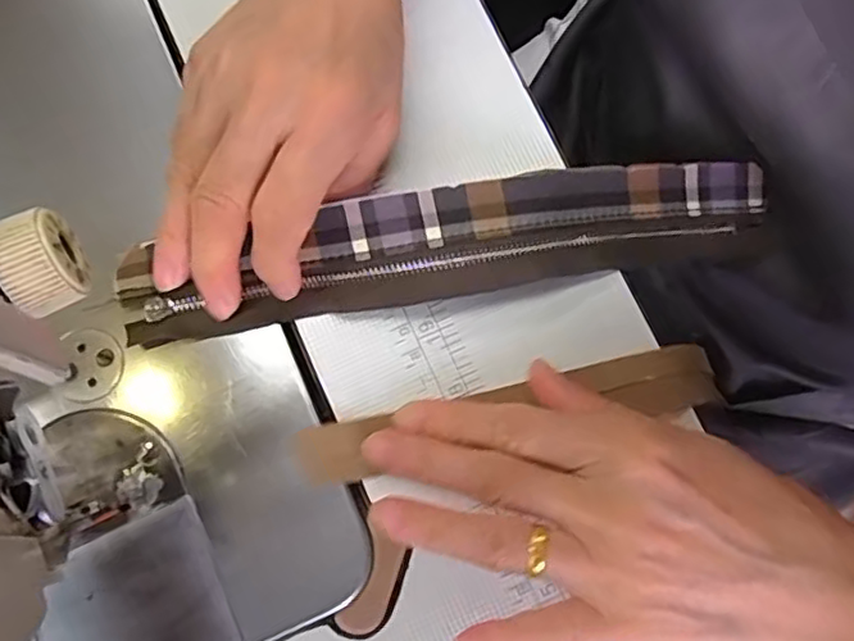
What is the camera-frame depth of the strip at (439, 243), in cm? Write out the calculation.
Edges: (117, 293), (765, 190)
Actual size parallel to the image plane ~ 24.3 cm
Size in the image = sqrt((765 - 117)**2 + (293 - 190)**2) = 656 px
Focal length ~ 720 px
Depth = focal length * actual size / size in the image = 720 * 24.3 / 656 = 26.7 cm
